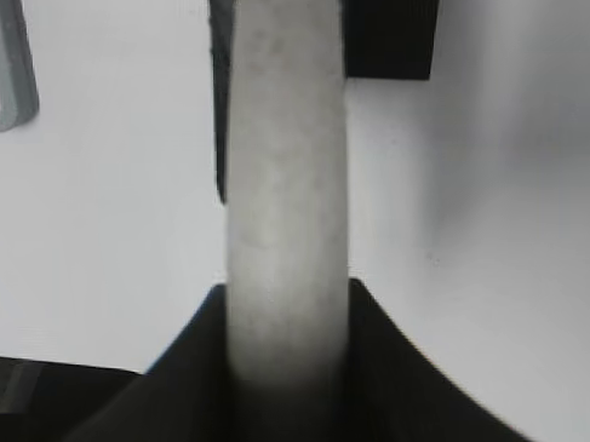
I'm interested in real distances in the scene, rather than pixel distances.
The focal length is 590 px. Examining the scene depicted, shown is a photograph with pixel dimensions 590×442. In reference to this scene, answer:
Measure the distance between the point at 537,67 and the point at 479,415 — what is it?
178mm

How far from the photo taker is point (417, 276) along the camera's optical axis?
266 millimetres

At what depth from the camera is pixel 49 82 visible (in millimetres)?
243

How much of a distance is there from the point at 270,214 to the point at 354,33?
14.3 centimetres

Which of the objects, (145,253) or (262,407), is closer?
(262,407)

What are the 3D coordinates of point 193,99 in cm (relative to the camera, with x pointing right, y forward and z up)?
(-4.1, 23.9, 4.9)

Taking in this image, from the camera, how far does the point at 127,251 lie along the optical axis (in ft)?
0.91

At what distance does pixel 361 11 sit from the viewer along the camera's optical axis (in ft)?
0.69

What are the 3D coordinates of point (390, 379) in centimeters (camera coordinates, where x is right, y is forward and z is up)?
(1.3, 8.0, -2.1)

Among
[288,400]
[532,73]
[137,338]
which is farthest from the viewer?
[137,338]

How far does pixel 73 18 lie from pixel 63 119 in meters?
0.04

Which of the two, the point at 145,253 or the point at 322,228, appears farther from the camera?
the point at 145,253

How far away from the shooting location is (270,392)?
90mm

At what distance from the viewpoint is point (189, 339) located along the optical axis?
94 millimetres

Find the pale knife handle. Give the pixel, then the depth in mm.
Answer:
(284, 156), 91 mm

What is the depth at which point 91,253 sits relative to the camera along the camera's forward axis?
28.2cm

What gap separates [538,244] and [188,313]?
6.43 inches

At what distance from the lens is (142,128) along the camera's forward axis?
0.25m
